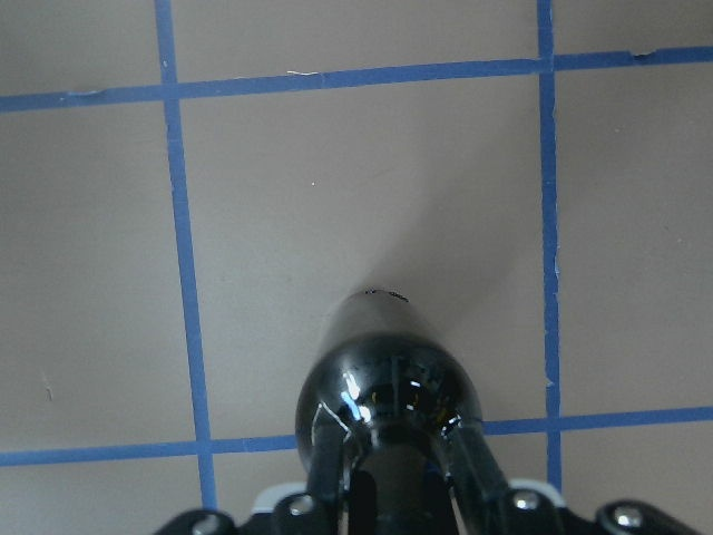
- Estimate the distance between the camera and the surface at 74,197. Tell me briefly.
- Maybe 33.9 cm.
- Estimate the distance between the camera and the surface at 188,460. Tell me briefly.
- Maybe 35.7 cm.
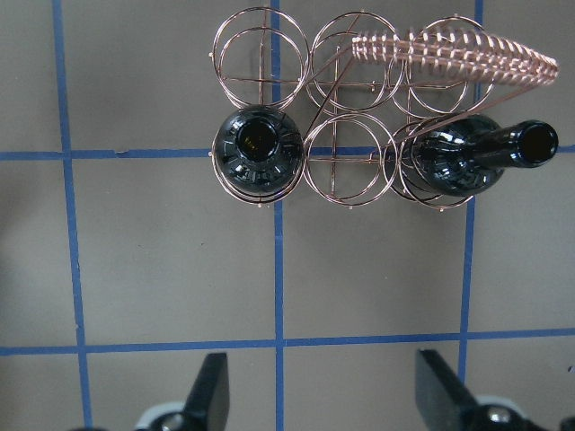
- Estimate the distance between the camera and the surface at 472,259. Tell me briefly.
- Maybe 52.6 cm.
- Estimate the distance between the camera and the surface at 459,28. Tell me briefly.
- Maybe 48.9 cm.
